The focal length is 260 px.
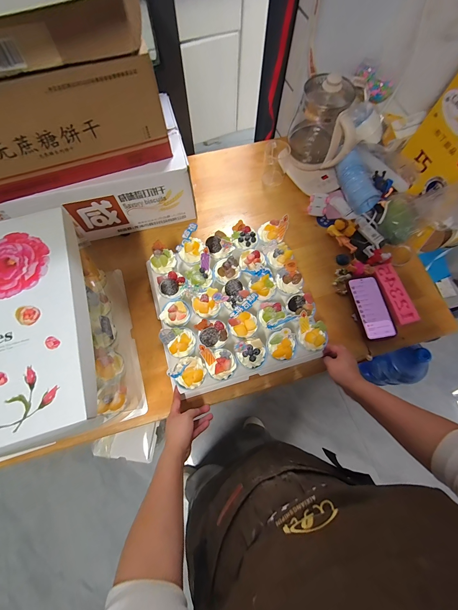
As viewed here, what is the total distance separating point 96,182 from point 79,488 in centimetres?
127.7

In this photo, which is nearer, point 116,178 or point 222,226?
point 116,178

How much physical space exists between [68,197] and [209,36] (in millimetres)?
1295

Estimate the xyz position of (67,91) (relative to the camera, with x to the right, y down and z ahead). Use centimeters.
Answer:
(-25.8, -34.1, 41.0)

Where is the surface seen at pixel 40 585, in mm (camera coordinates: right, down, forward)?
(-760, 1134, 1035)

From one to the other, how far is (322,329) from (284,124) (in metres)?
0.697

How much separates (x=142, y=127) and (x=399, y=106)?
0.698 m

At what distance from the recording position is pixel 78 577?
1050mm

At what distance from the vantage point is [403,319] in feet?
2.098

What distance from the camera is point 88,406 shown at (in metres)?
0.351

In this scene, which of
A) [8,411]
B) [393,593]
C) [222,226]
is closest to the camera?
[393,593]

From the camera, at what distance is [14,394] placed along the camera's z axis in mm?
348

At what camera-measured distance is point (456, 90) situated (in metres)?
0.529

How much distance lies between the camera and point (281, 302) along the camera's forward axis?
64.4 centimetres

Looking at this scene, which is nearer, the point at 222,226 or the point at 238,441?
the point at 222,226

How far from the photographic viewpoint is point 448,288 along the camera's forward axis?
2.864 feet

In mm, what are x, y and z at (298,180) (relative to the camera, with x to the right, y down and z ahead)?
(206, -370, 763)

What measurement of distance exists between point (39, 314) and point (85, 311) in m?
0.060

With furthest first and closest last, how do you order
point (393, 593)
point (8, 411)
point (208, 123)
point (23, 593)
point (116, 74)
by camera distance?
point (208, 123)
point (23, 593)
point (116, 74)
point (8, 411)
point (393, 593)

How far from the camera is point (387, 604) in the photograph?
147mm

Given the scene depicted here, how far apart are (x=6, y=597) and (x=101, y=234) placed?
1.465 meters

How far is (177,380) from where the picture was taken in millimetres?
532
